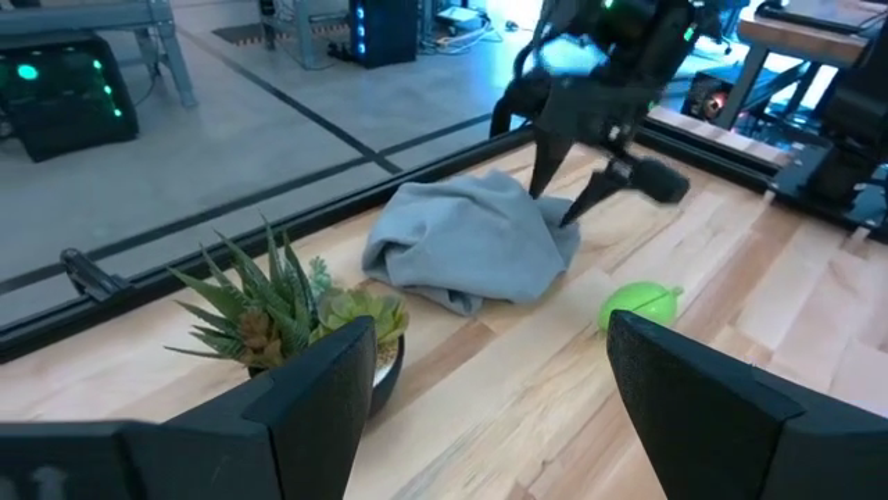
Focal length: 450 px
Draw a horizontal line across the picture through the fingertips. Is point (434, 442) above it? No.
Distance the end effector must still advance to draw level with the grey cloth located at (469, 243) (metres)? 0.292m.
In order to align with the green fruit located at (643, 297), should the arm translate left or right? Right.
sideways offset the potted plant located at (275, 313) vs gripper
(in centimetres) Left: 11.2cm.
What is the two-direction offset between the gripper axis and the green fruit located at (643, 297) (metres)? Right: 0.156m; down: 0.112m.
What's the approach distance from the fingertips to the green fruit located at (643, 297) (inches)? 10.0in.
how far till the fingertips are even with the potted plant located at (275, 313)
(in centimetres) 13.7cm.
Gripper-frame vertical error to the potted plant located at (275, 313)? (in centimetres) Down: 6.6cm.
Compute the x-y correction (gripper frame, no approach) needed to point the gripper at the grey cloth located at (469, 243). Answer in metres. Right: 0.008m; down: 0.075m.
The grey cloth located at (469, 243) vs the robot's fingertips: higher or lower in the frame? Higher.
